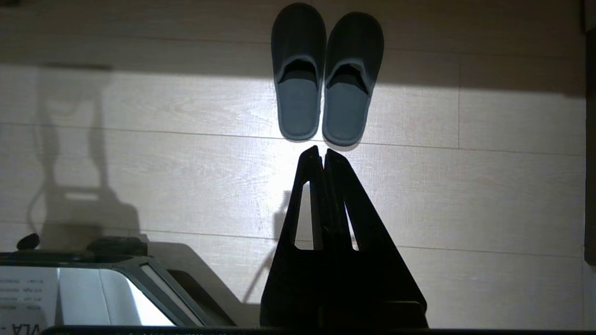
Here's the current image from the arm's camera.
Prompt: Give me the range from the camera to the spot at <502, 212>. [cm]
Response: ~58 cm

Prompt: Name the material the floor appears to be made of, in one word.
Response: Wood

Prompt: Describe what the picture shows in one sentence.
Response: A black robot gripper points toward a pair of dark grey slippers lying side by side on a light plank floor, with shadows and part of a device with printed text at the lower left.

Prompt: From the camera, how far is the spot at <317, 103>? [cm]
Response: ~59 cm

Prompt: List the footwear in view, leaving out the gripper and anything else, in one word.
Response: Slippers

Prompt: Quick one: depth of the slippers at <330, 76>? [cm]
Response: ~56 cm

